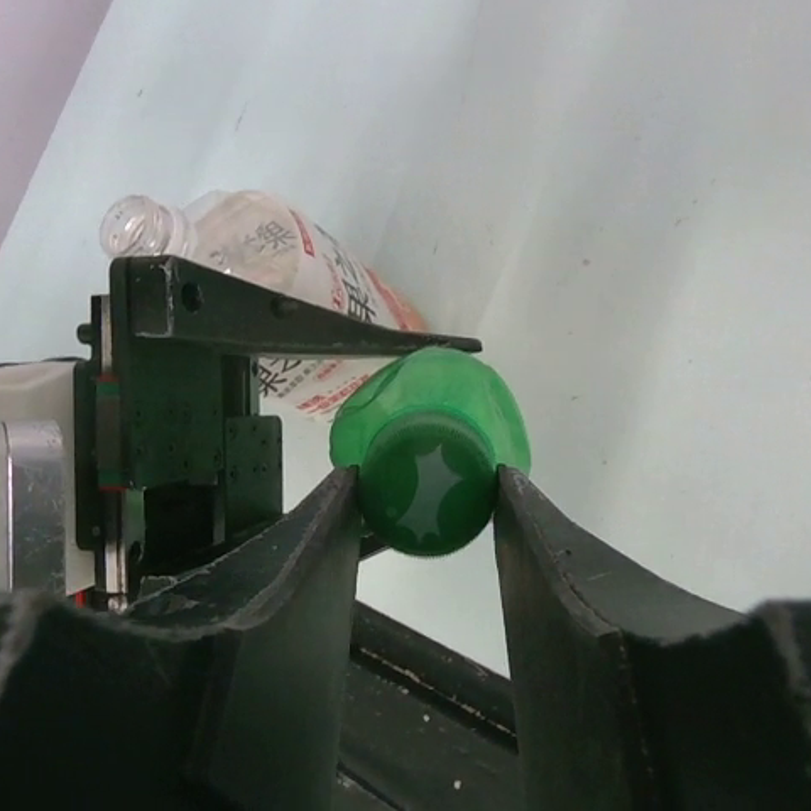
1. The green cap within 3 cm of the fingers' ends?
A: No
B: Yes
B
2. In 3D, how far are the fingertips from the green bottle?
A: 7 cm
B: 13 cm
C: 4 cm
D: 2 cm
D
